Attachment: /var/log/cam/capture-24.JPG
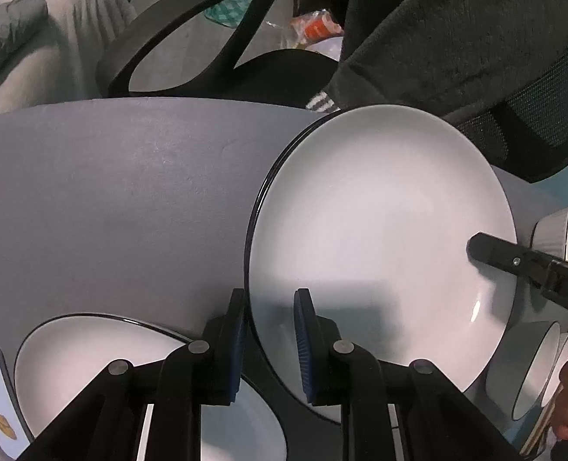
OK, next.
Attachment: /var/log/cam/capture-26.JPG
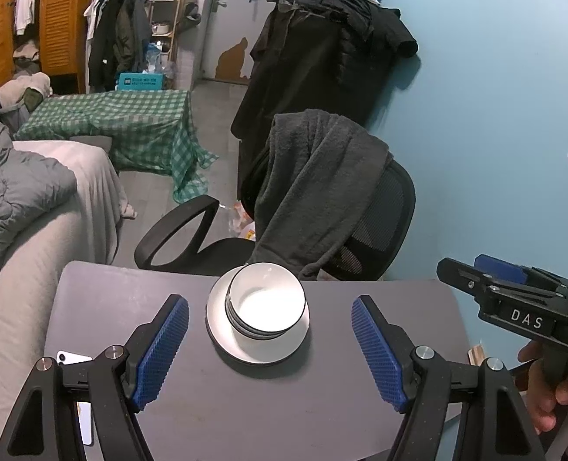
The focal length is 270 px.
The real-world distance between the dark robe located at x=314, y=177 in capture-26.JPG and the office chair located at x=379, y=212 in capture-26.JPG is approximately 17 centimetres.
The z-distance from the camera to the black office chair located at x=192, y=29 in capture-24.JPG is 75 centimetres.
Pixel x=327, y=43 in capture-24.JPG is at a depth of 64 centimetres.
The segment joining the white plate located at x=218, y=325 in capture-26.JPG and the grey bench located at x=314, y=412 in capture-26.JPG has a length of 21 centimetres.
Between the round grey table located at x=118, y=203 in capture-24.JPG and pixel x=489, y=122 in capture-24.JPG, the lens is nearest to the round grey table located at x=118, y=203 in capture-24.JPG.
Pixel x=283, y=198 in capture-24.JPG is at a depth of 11 centimetres.
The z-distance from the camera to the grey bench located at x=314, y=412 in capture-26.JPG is 36 centimetres.
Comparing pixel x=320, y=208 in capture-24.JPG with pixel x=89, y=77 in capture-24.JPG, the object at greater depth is pixel x=89, y=77 in capture-24.JPG.
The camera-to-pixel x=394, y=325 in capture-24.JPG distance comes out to 14 centimetres.
